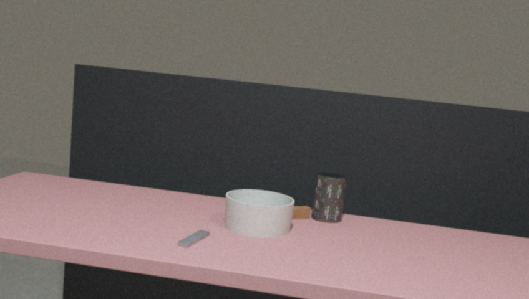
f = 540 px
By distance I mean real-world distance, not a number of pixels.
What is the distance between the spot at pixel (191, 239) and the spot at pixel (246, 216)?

About 13.4 cm

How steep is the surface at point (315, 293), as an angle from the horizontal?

About 90°

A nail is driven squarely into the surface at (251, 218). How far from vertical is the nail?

About 88°

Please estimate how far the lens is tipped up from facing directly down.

About 82°

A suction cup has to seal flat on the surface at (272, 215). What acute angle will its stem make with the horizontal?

About 2°

